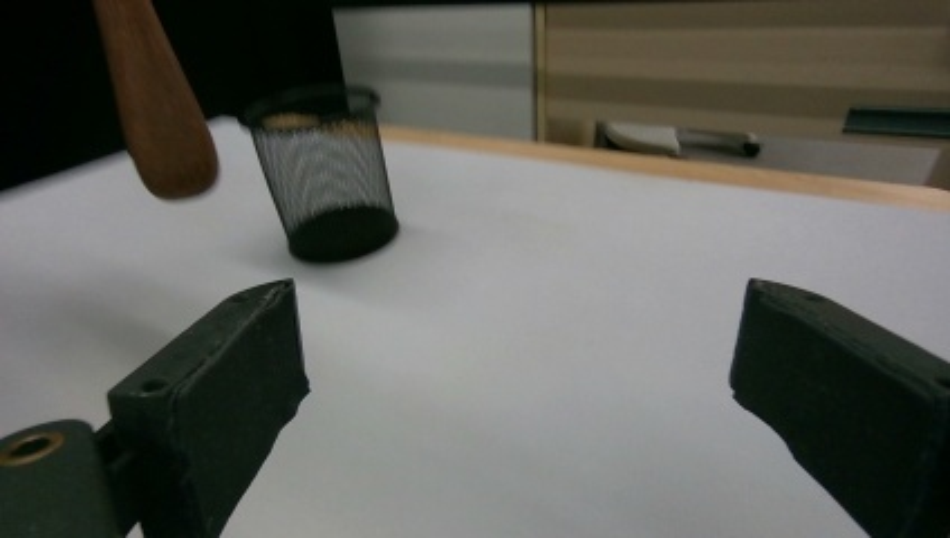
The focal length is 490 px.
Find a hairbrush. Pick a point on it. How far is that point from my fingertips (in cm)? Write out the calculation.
Where the fingertips would meet: pixel (512, 306), depth ≈ 11.2 cm
Hairbrush: pixel (157, 101), depth ≈ 18.2 cm
Forward = object depth - fingertip depth = 18.2 - 11.2 = 7.0 cm
Right of the fingertips ≈ -12.8 cm
Down from the fingertips ≈ -7.2 cm
Total distance = √(forward² + right² + down²) = √(7.0² + (-12.8)² + (-7.2)²) = 16.3 cm
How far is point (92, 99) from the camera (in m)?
1.003
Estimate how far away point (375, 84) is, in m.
1.749
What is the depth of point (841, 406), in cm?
7.3
